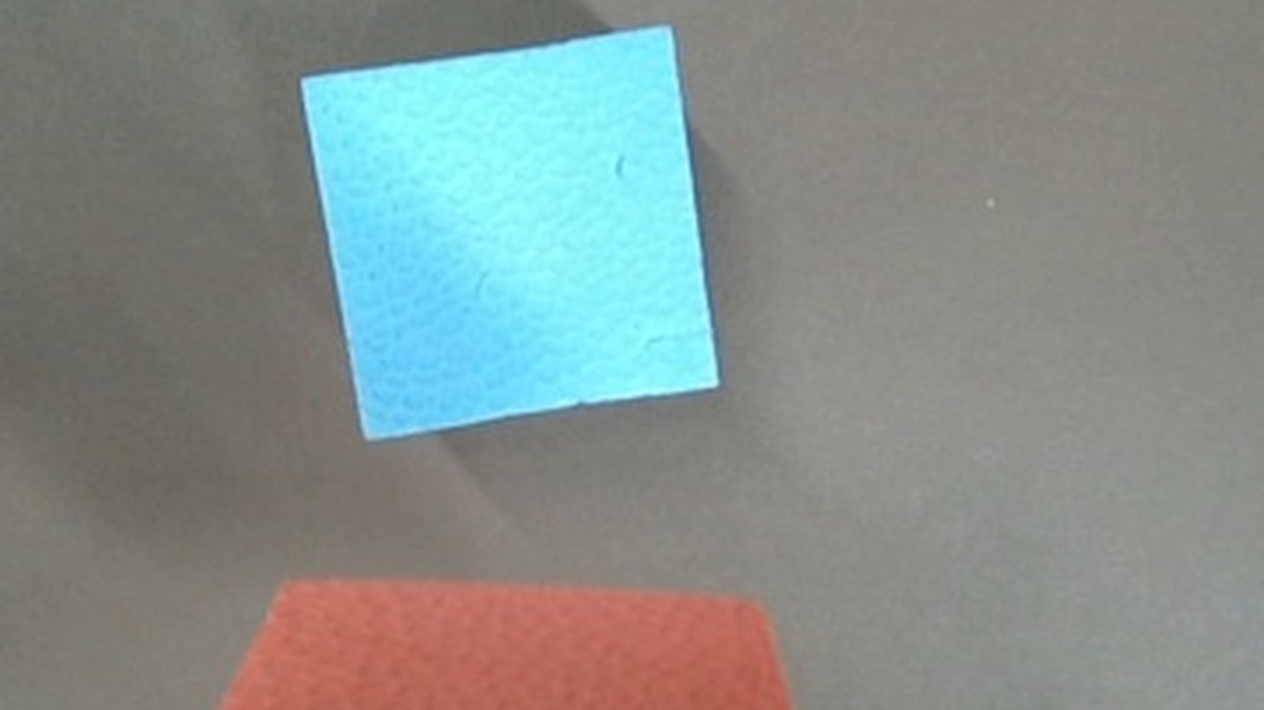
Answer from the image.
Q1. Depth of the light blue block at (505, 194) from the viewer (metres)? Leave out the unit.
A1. 0.217

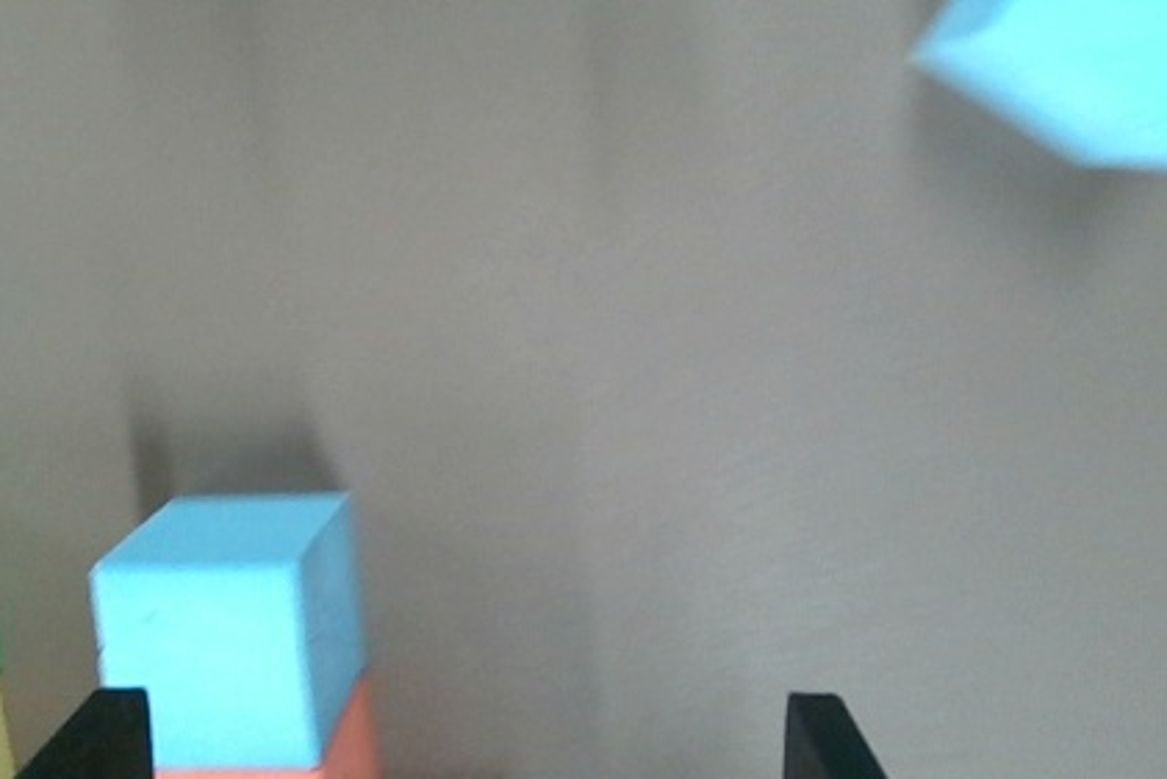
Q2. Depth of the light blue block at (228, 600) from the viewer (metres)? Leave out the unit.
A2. 0.286

